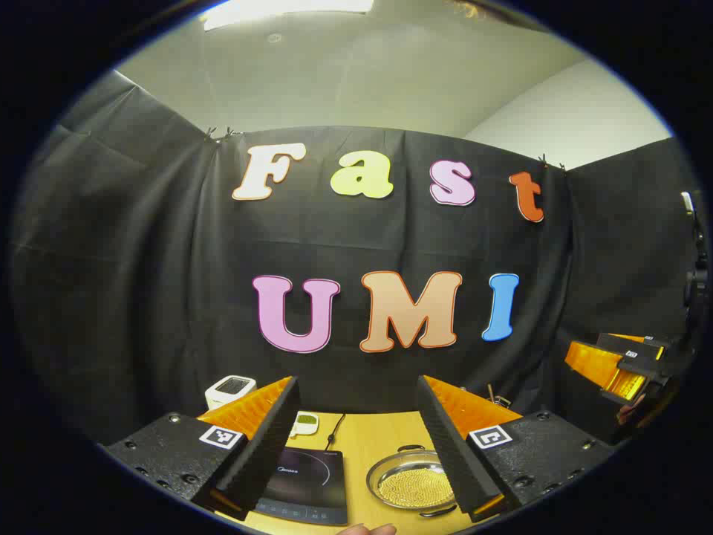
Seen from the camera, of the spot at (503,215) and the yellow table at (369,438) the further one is the spot at (503,215).
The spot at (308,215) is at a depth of 79.2 centimeters.
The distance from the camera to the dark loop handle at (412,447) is 49.8 centimeters.
